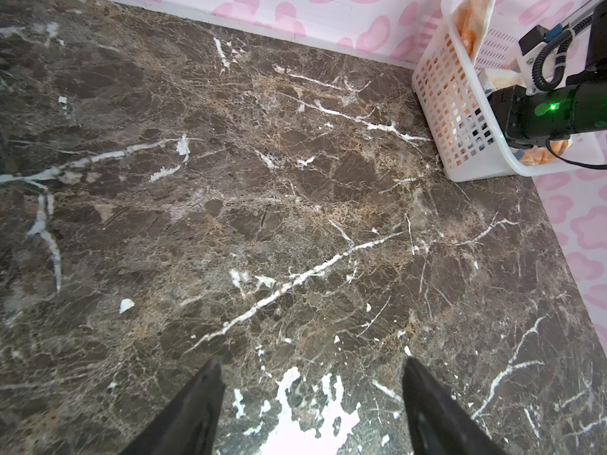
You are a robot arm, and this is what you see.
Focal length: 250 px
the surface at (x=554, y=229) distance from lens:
57.3 cm
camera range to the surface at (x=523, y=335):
38.8 cm
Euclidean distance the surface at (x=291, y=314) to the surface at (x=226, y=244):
9.0 cm
